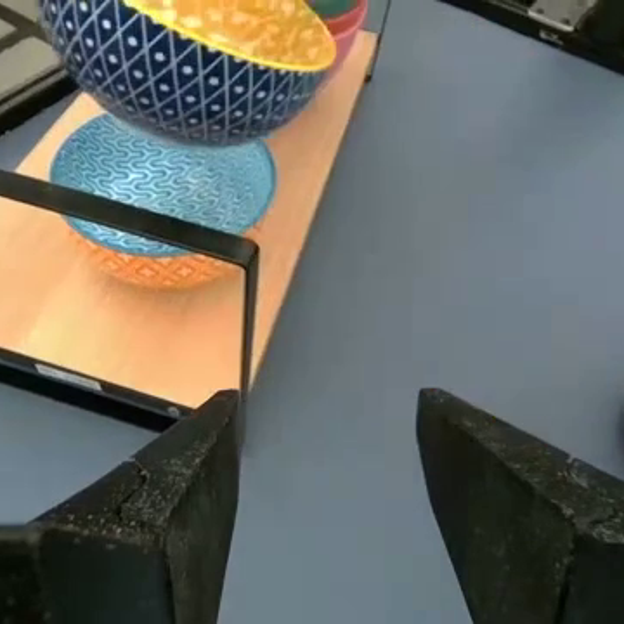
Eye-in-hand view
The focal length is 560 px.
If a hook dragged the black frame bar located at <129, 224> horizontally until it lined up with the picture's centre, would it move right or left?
right
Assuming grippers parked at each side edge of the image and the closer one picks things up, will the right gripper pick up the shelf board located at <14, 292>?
no
